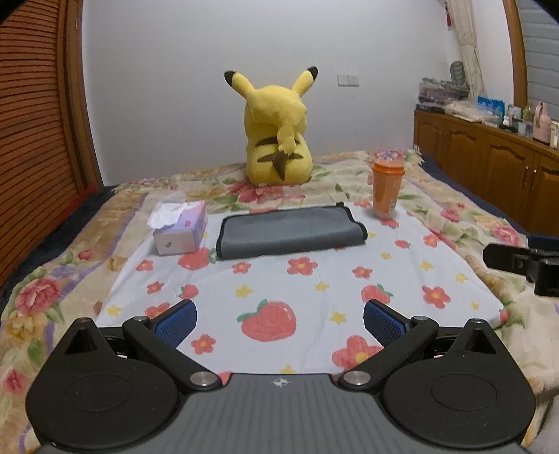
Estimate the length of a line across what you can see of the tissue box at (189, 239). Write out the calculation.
Actual size ≈ 7.3 cm
Opposite edges: (177, 221), (197, 250)
Size in the image = sqrt((197 - 177)^2 + (250 - 221)^2) = 35 px
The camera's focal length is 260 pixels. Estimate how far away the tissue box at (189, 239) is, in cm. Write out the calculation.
Depth = focal length * actual size / size in the image = 260 * 7.3 / 35 = 54.2 cm
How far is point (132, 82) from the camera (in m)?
1.379
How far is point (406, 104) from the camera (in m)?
1.714
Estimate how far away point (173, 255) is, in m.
0.515
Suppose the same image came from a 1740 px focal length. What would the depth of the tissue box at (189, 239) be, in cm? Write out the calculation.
Depth = focal length * actual size / size in the image = 1740 * 7.3 / 35 = 362.9 cm
